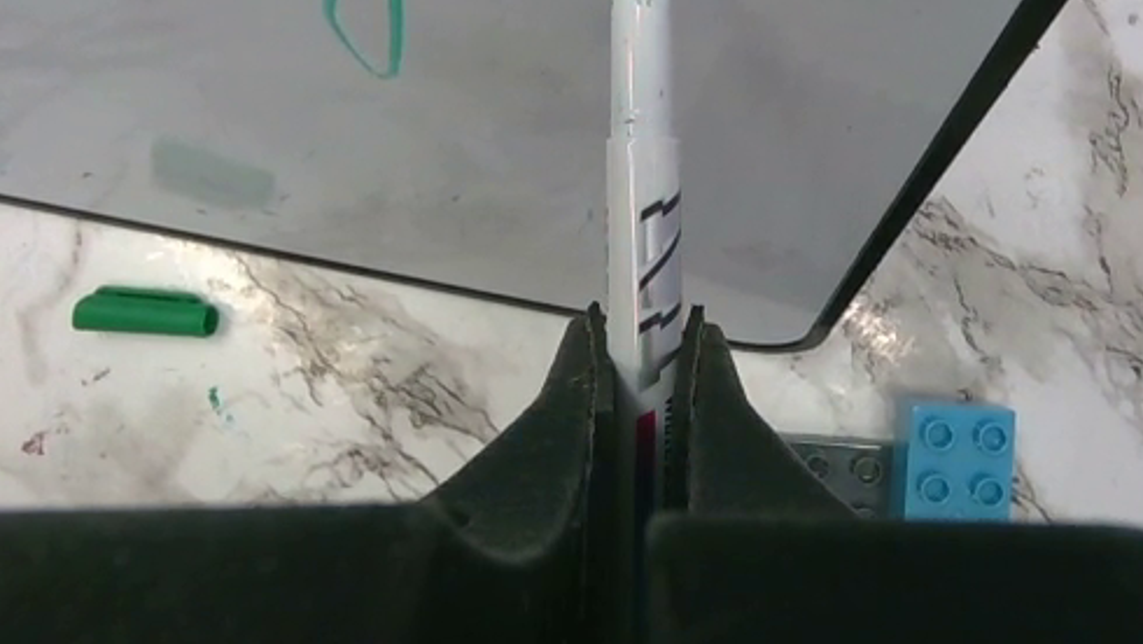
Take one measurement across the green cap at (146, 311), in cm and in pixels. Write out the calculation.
Actual size ≈ 4.4 cm
Endpoints: (75, 307), (217, 315)
Size in pixels = √((217 - 75)² + (315 - 307)²) = 142 px
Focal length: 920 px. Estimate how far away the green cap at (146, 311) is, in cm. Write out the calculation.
Distance from the camera = focal length · actual size / size in pixels = 920 · 4.4 / 142 = 28.5 cm
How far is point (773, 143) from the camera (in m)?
0.181
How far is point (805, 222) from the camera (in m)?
0.210
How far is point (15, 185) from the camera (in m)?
0.288
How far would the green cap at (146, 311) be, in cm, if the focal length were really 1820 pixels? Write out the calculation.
Distance from the camera = focal length · actual size / size in pixels = 1820 · 4.4 / 142 = 56.4 cm
